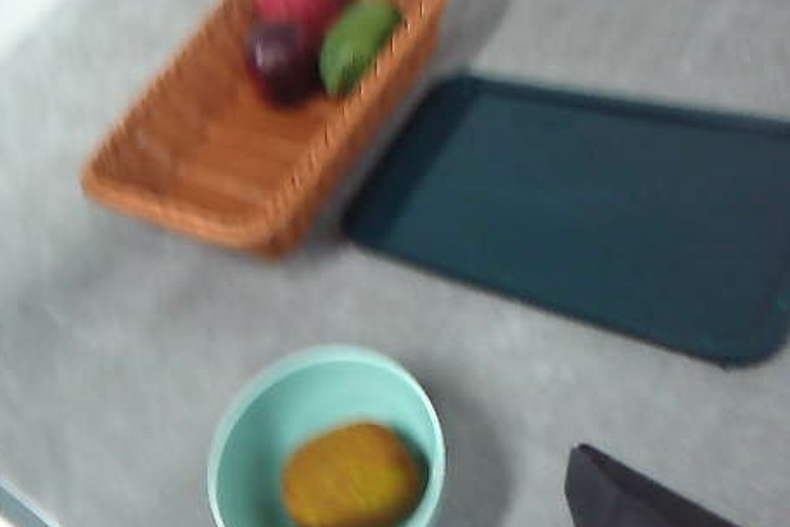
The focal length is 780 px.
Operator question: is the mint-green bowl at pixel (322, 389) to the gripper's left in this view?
No
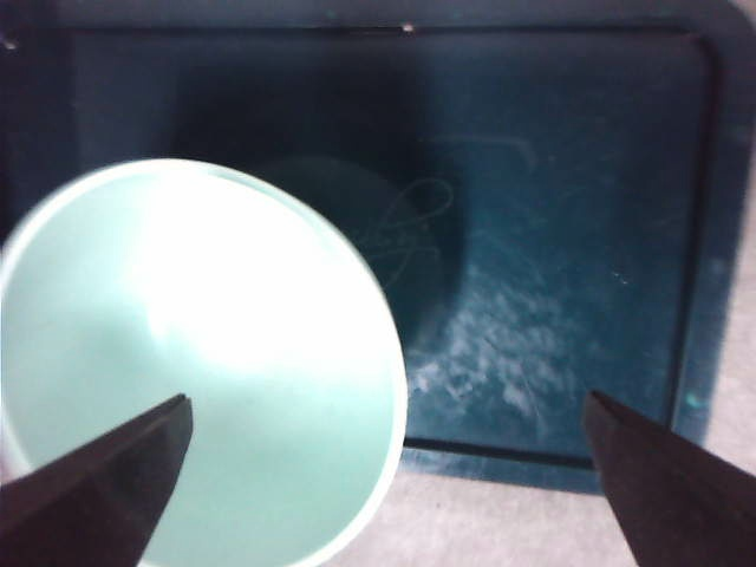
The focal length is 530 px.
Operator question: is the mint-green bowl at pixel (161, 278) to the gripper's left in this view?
Yes
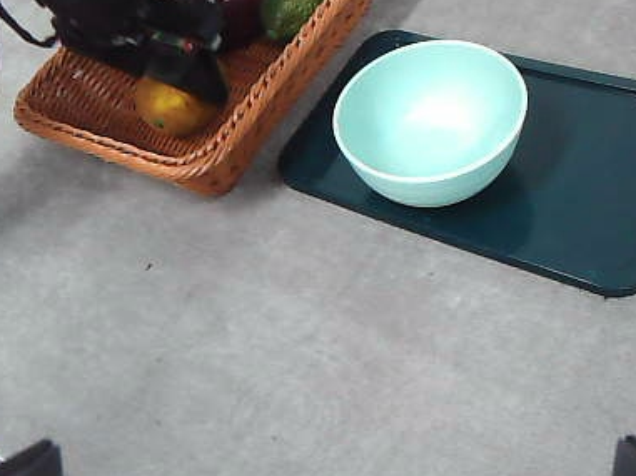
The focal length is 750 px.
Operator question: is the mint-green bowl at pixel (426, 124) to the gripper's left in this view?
No
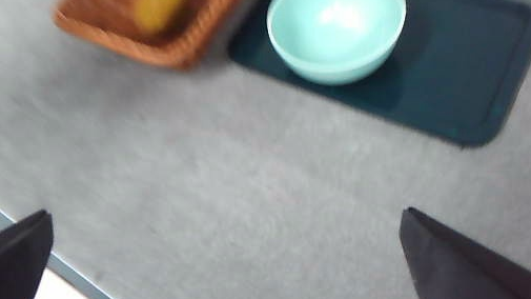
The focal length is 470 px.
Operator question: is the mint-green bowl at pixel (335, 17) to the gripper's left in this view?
No
